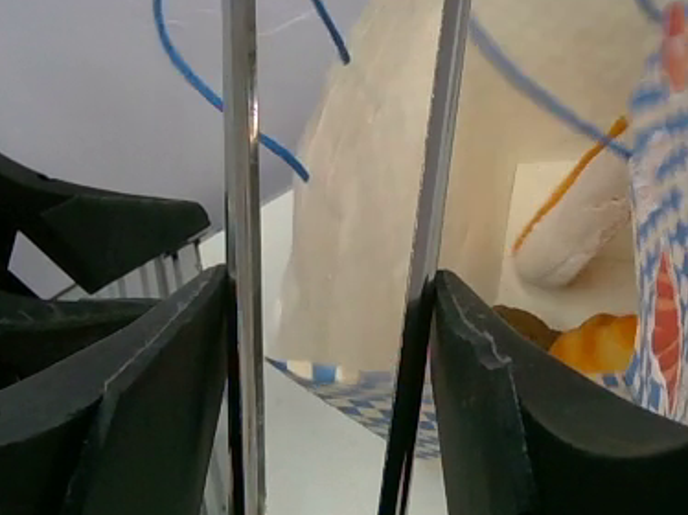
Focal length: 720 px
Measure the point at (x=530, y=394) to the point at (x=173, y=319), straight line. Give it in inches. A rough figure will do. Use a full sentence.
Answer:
The direct distance between the point at (x=530, y=394) and the point at (x=173, y=319) works out to 2 in.
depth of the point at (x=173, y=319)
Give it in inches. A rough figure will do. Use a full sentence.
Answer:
Looking through the camera, the point at (x=173, y=319) is about 4 in away.
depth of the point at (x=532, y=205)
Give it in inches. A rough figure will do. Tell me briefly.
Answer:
The point at (x=532, y=205) sits 22 in from the camera.
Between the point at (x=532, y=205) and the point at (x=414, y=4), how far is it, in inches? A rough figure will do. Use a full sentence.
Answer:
The estimated distance from the point at (x=532, y=205) to the point at (x=414, y=4) is 9 in.
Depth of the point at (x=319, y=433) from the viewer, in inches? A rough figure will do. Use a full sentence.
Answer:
The distance between the lens and the point at (x=319, y=433) is 24 in.
